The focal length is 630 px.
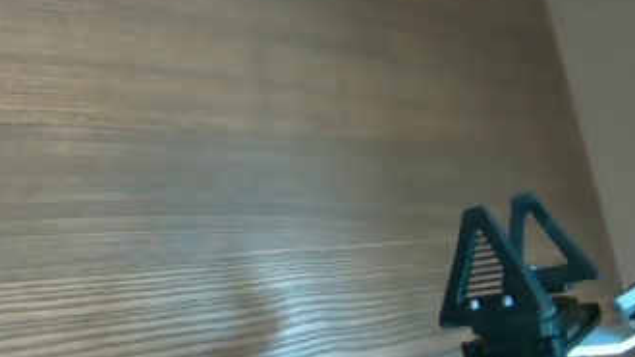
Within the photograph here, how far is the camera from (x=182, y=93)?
22.37 inches

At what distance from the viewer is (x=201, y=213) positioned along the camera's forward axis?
1.792 feet

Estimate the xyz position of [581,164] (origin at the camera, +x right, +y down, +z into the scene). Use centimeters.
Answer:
(37.5, -1.7, 98.1)

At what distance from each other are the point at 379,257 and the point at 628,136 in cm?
47.9

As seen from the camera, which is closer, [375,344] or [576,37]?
[375,344]

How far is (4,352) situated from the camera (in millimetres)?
408

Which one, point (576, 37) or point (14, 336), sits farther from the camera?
point (576, 37)

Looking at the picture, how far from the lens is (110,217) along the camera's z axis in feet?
1.608

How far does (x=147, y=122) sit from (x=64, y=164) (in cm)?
8.8

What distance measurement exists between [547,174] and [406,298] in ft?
1.131

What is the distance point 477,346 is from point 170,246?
251 millimetres

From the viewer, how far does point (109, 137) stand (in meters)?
0.509

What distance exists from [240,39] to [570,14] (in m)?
0.595

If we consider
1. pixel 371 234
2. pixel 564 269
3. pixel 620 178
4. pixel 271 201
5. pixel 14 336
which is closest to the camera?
pixel 14 336

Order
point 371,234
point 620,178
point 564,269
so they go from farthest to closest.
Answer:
1. point 620,178
2. point 371,234
3. point 564,269

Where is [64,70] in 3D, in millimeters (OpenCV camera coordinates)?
(-210, -90, 500)

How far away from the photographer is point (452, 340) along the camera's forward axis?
707 millimetres

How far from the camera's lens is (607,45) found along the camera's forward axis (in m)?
0.977

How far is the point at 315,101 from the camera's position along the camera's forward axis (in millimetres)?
674

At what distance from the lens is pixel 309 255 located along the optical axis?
2.003 feet

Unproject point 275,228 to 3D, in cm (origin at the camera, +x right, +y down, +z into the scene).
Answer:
(-4.2, 4.8, 59.4)

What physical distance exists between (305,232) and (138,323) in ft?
0.653

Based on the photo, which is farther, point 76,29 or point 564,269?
point 76,29
